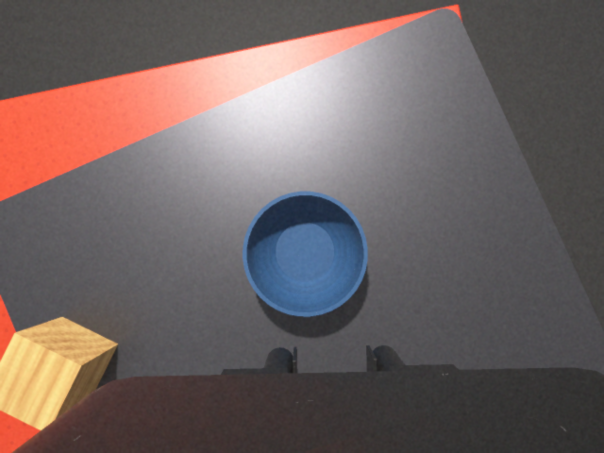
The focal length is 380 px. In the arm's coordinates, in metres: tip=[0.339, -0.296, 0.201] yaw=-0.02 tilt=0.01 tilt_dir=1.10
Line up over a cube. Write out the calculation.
Cube: pixel (51, 370)
Going straight down, the gripper lands at: (319, 309)
Gap right in the image ≈ -0.191 m
Gap up in the image ≈ -0.035 m
Image right, in the arm's axes = (cos(yaw), sin(yaw)) = (cos(-0.02), sin(-0.02)) = (1.000, -0.020)
Image up, in the arm's axes = (-sin(yaw), cos(yaw)) = (0.020, 1.000)
Move = gap right × image right + gap up × image up = -0.191 × (1.000, -0.020) + (-0.035) × (0.020, 1.000) = (-0.192, -0.031) m
New position = tip + move = (0.339, -0.296) + (-0.192, -0.031) = (0.147, -0.327) m
Distance to move = √((-0.192)² + (-0.031)²) = 0.194 m
Lined up before moving (within 0.02 m)? 0.194 ≥ 0.02, so no
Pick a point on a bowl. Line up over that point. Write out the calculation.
Bowl: pixel (305, 253)
Going straight down, the gripper lands at: (319, 309)
Gap right in the image ≈ -0.010 m
Gap up in the image ≈ 0.041 m
Image right, in the arm's axes = (cos(yaw), sin(yaw)) = (cos(-0.02), sin(-0.02)) = (1.000, -0.020)
Image up, in the arm's axes = (-sin(yaw), cos(yaw)) = (0.020, 1.000)
Move = gap right × image right + gap up × image up = -0.010 × (1.000, -0.020) + 0.041 × (0.020, 1.000) = (-0.009, 0.041) m
New position = tip + move = (0.339, -0.296) + (-0.009, 0.041) = (0.330, -0.255) m
Distance to move = √((-0.009)² + 0.041²) = 0.042 m
Lined up before moving (within 0.02 m)? 0.042 ≥ 0.02, so no
